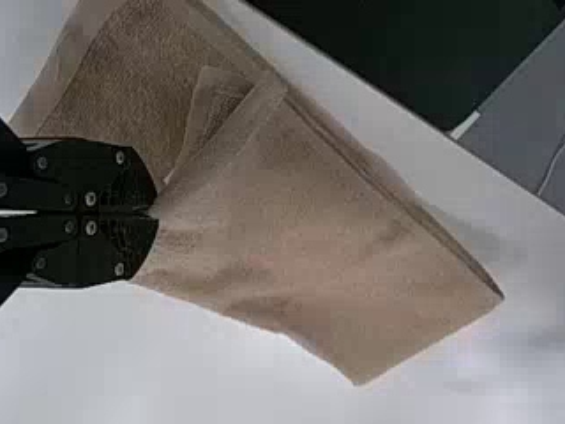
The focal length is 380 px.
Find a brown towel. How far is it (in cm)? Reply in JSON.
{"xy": [269, 267], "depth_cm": 32.1}
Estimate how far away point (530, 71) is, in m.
1.09
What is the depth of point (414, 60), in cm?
71.3
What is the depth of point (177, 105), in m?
0.24
